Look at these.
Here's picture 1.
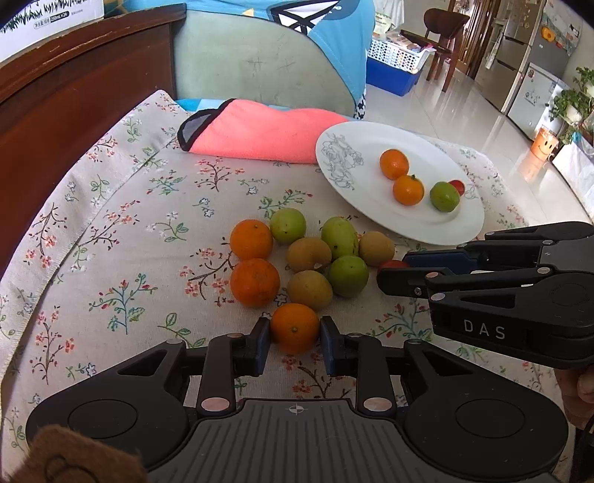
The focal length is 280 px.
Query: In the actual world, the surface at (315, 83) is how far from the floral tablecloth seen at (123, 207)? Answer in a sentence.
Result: The straight-line distance between the surface at (315, 83) and the floral tablecloth seen at (123, 207) is 0.336 meters.
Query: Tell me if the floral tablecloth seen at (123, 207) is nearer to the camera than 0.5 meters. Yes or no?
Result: yes
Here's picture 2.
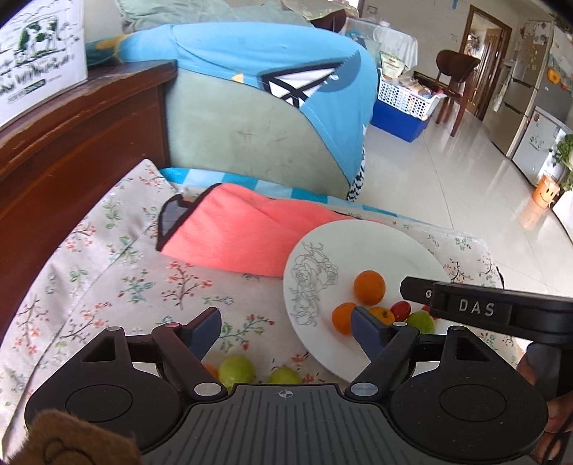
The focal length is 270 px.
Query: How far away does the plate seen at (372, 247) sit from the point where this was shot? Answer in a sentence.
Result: Looking through the camera, the plate seen at (372, 247) is about 0.310 meters away.
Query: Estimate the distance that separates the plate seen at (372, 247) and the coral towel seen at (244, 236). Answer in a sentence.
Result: In the real scene, the plate seen at (372, 247) and the coral towel seen at (244, 236) are separated by 0.152 meters, point to point.
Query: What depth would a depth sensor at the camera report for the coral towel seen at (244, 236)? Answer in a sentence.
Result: In camera coordinates, the coral towel seen at (244, 236) has a depth of 0.281 meters.
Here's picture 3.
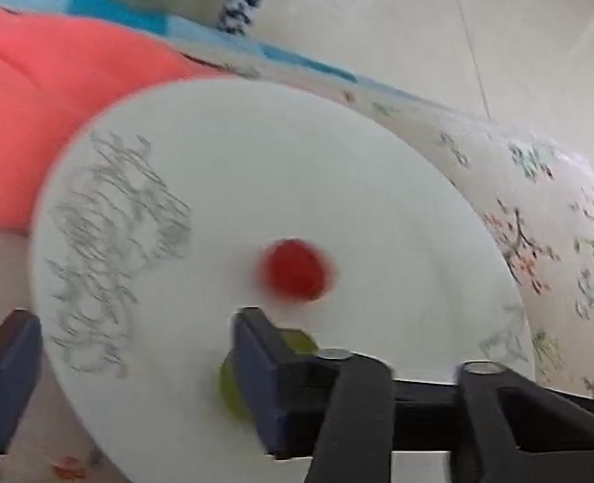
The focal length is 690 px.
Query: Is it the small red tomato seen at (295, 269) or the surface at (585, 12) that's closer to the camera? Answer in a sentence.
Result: Of the small red tomato seen at (295, 269) and the surface at (585, 12), the one in front from the camera's view is the small red tomato seen at (295, 269).
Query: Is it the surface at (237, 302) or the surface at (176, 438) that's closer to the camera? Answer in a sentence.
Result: Between the surface at (176, 438) and the surface at (237, 302), the nearer to the camera turns out to be the surface at (176, 438).
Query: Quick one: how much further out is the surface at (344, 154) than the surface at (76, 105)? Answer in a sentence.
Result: Relative to the camera, the surface at (344, 154) is deeper than the surface at (76, 105) by 0.057 meters.
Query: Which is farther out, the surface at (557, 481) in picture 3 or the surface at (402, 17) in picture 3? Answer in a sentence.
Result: Of the surface at (557, 481) in picture 3 and the surface at (402, 17) in picture 3, the more distant from the viewpoint is the surface at (402, 17) in picture 3.
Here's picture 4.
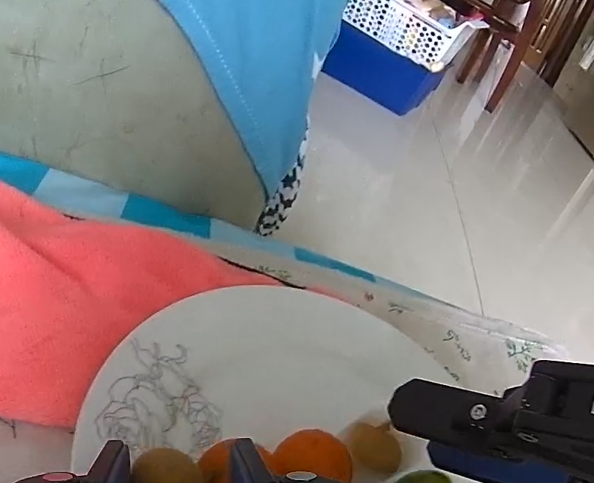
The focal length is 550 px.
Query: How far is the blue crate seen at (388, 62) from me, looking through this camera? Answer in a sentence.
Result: As far as I can tell, the blue crate seen at (388, 62) is 1.639 meters from the camera.
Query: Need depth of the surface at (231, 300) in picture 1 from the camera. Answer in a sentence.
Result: From where the picture was taken, the surface at (231, 300) in picture 1 is about 0.184 meters away.
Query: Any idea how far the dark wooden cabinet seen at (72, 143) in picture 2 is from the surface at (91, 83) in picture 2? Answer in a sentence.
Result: Between the dark wooden cabinet seen at (72, 143) in picture 2 and the surface at (91, 83) in picture 2, the distance is 0.088 meters.
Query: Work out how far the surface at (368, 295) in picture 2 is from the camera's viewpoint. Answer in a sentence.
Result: The picture puts the surface at (368, 295) in picture 2 at a depth of 0.243 meters.
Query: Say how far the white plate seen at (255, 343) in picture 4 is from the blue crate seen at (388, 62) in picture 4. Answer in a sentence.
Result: A straight line from the white plate seen at (255, 343) in picture 4 to the blue crate seen at (388, 62) in picture 4 would be 1.550 meters long.
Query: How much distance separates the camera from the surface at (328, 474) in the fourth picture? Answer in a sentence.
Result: The camera's distance to the surface at (328, 474) in the fourth picture comes out to 0.187 meters.
